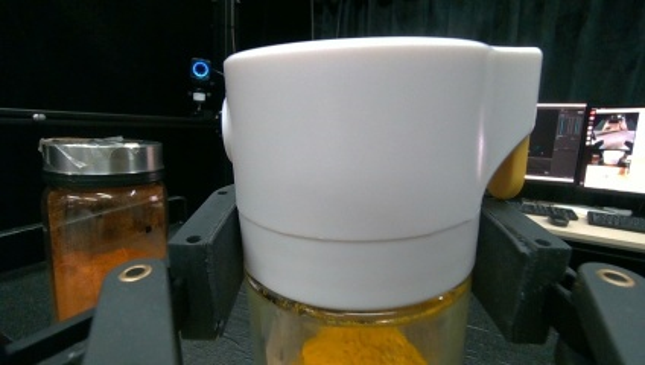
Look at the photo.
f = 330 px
Comparing how far the spot at pixel (70, 43) and the spot at pixel (184, 99) are from the camera, the nearer is the spot at pixel (70, 43).
The distance from the camera to the spot at pixel (81, 155) exceeds that to the spot at pixel (341, 342) by 7 centimeters.
As the crow flies, the spot at pixel (116, 31) to the spot at pixel (148, 20) is 11 centimeters.
